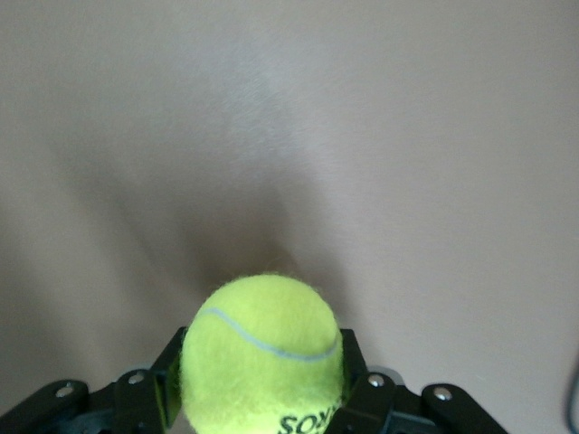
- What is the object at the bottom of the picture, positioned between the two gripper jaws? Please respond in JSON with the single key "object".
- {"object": "tennis ball"}
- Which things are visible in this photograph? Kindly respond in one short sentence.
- A tennis ball, a black gripper, a plain pale surface and part of a dark object at the right edge are visible.
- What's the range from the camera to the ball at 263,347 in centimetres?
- 12.2 cm
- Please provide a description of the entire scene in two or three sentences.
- A black gripper holds a bright yellow-green tennis ball between its jaws at the bottom of the view. Behind it is a plain, pale greyish surface with soft shadows and a faint patch of reflected light. A small part of a dark object is visible at the right edge.
